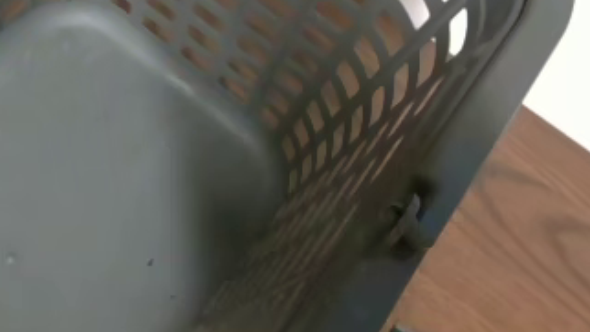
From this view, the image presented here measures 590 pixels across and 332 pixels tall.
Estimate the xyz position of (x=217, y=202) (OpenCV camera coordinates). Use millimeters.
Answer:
(-58, 27, 441)

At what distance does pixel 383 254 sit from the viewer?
0.555 feet

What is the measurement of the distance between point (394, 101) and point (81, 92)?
0.247 meters

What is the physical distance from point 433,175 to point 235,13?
0.245m

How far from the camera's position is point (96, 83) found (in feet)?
1.470

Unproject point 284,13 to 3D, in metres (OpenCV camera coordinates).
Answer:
(-0.007, -0.092, 0.362)

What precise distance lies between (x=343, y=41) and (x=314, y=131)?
0.083 metres

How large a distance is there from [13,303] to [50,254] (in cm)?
3.8

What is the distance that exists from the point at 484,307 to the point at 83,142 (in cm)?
33.8

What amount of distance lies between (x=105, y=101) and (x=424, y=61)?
255 millimetres

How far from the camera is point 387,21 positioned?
31.3cm

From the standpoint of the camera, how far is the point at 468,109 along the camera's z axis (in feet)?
0.637

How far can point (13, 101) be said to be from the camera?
1.392ft

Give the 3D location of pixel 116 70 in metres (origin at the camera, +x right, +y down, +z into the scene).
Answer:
(-0.139, -0.074, 0.457)

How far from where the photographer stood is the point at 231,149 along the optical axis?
460 millimetres

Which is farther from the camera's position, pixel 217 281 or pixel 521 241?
pixel 521 241

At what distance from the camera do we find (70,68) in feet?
1.464

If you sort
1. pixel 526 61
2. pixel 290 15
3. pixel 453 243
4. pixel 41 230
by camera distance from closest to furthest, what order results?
pixel 526 61
pixel 290 15
pixel 41 230
pixel 453 243

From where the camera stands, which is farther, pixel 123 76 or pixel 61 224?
pixel 123 76

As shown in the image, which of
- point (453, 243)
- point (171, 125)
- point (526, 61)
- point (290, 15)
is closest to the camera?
point (526, 61)

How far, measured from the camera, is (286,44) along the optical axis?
381mm

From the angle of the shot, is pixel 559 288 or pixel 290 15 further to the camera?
pixel 559 288

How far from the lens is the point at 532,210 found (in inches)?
21.03
